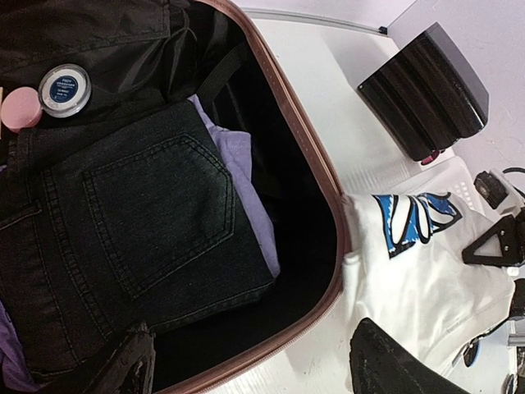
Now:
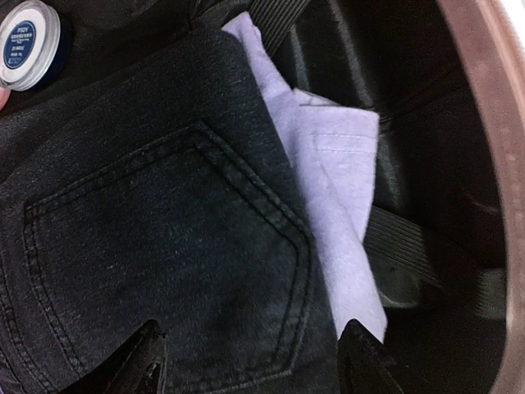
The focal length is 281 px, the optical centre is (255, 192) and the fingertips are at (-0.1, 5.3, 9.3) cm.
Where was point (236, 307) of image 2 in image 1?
[204, 202]
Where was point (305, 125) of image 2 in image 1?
[222, 137]
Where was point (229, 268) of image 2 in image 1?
[200, 186]
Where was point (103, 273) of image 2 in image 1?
[138, 198]
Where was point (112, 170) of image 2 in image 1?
[143, 152]
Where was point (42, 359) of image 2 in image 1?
[86, 262]
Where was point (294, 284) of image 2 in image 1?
[227, 189]
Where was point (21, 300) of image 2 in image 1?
[77, 223]
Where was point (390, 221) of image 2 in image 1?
[261, 175]
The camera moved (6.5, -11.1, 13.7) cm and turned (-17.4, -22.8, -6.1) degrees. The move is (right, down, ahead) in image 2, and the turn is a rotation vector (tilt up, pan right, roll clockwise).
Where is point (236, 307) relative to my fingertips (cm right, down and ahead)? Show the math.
In image 1: (204, 202)
Lens distortion: small
Corrected for the turn = (204, 202) rotated by (17.4, 22.8, 6.1) degrees = (322, 114)
Disparity in y = 114 - 307 = -193 px
Pixels from centre = 114 - 192 = -78 px
Depth = (focal length * move down - pixels from centre * move ahead) / disparity = (281 * (-11.1) - (-78) * 13.7) / (-193) = (-3119.1 - (-1068.6)) / (-193) = -2050.5 / (-193) = 10.6 cm
Right of the camera ~ -0.8 cm
Down from the camera ~ 4.6 cm
From the fingertips = (right, down, depth) - fingertips = (-0.8, 4.6, 10.6) - (-0.1, 5.3, 9.3) = (-0.7, -0.7, 1.3) cm
Between the fingers? maybe
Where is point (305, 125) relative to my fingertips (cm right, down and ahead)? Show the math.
In image 1: (222, 137)
Lens distortion: small
Corrected for the turn = (222, 137) rotated by (17.4, 22.8, 6.1) degrees = (352, 37)
Disparity in y = 37 - 125 = -88 px
Pixels from centre = 37 - 192 = -155 px
Depth = (focal length * move down - pixels from centre * move ahead) / disparity = (281 * (-11.1) - (-155) * 13.7) / (-88) = (-3119.1 - (-2123.5)) / (-88) = -995.6 / (-88) = 11.3 cm
Right of the camera = (x - centre x) * depth / focal length = (305 - 255) * 11.3 / 281 = 2.0 cm
Down from the camera = (y - centre y) * depth / focal length = (125 - 192) * 11.3 / 281 = -2.7 cm
From the fingertips = (right, down, depth) - fingertips = (2.0, -2.7, 11.3) - (-0.1, 5.3, 9.3) = (2.1, -8.0, 2.0) cm
Between the fingers? no
